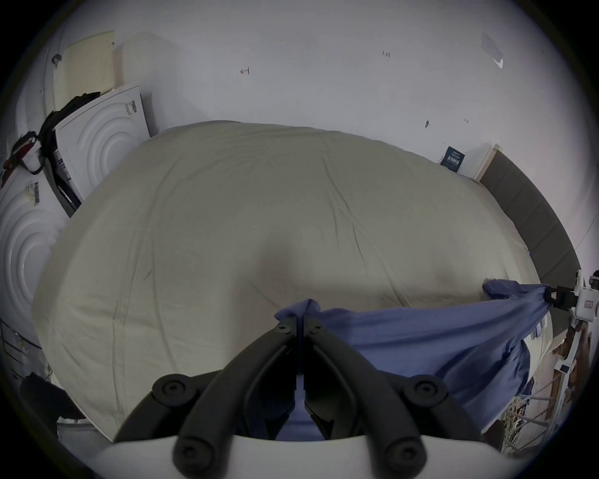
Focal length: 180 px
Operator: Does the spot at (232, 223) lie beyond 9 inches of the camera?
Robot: Yes.
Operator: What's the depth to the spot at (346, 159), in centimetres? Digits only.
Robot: 50.8
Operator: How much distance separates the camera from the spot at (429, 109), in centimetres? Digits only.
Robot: 60.5
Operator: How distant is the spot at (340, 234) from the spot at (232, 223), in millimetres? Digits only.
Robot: 190
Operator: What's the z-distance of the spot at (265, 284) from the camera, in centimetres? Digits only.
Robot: 23.7
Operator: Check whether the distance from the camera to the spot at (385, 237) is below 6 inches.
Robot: No.
